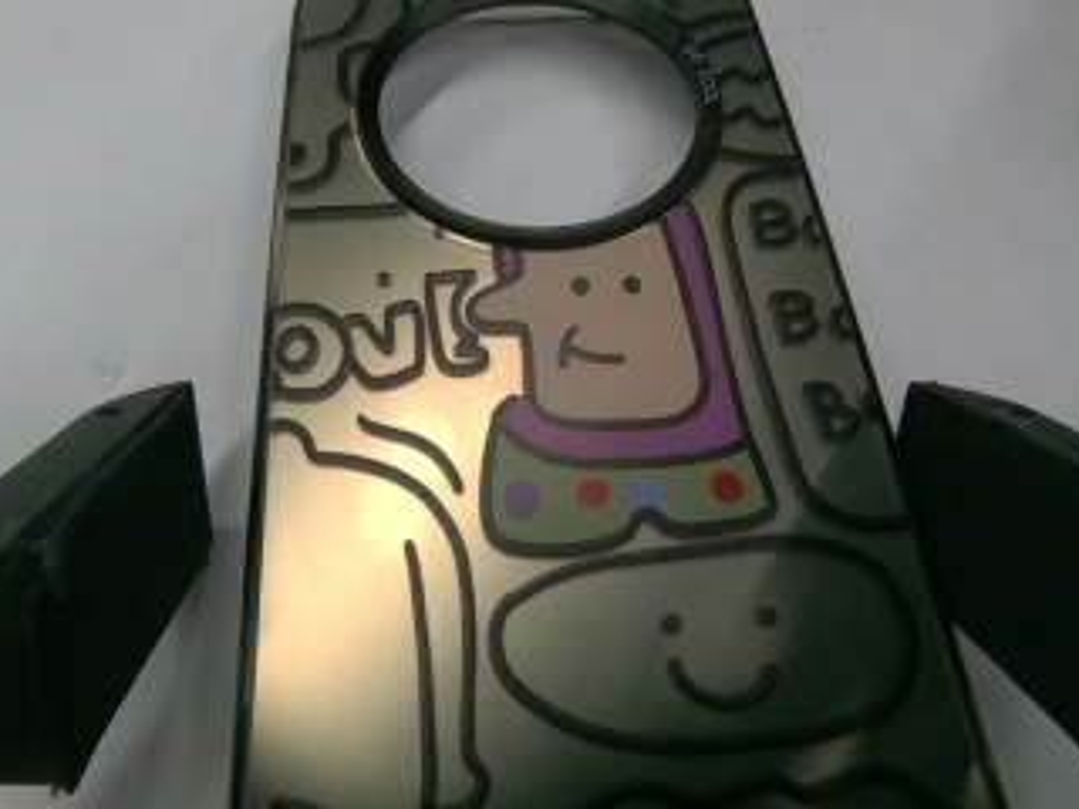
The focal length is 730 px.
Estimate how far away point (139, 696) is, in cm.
9.0
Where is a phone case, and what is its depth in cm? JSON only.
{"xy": [591, 601], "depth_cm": 8.2}
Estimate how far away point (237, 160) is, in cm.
12.6
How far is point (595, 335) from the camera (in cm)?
9.6
